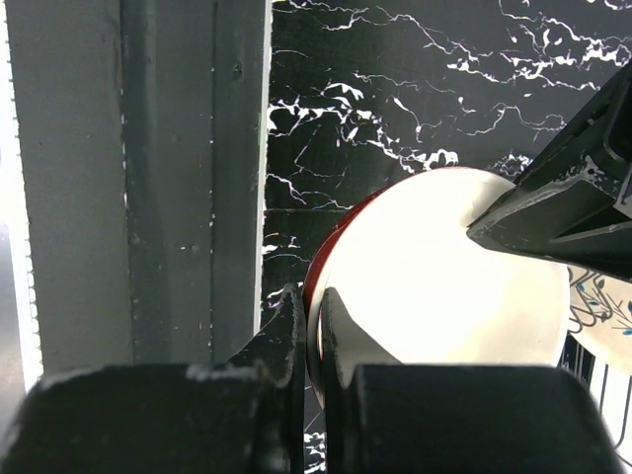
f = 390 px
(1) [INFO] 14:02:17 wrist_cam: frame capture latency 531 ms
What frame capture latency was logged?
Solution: 531 ms
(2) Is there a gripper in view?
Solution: Yes, there is.
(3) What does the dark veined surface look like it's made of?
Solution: It looks like black marble with white veins.
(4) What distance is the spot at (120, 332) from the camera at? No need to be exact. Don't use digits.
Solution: two hundred eighty-nine millimetres
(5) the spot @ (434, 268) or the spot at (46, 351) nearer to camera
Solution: the spot @ (434, 268)
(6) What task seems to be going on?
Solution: A gripper seems to be picking up or placing a white dish with a red outside.
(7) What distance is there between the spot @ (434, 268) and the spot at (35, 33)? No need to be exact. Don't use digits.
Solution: two hundred sixty-six millimetres
